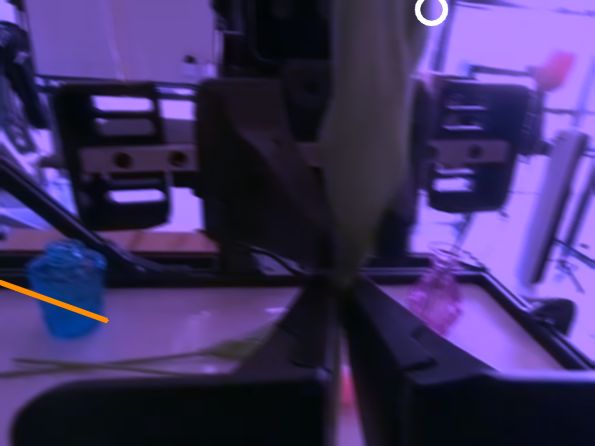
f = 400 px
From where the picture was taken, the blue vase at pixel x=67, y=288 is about 0.409 m away.
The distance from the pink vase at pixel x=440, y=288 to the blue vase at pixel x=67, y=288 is 0.398 m.
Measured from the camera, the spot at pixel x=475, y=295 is 0.572 m away.
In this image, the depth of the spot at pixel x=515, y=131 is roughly 0.162 m.
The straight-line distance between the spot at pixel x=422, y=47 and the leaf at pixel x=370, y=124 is 0.021 m.
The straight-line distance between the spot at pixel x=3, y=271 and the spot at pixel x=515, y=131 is 0.590 m.
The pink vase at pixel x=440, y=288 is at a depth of 0.453 m.
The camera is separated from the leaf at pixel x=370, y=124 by 0.087 m.
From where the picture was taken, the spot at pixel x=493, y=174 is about 0.169 m away.
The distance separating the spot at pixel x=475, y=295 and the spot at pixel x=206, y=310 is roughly 0.377 m.
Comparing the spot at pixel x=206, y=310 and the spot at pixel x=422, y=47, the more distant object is the spot at pixel x=206, y=310.
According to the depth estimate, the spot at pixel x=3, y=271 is 0.515 m from the camera.
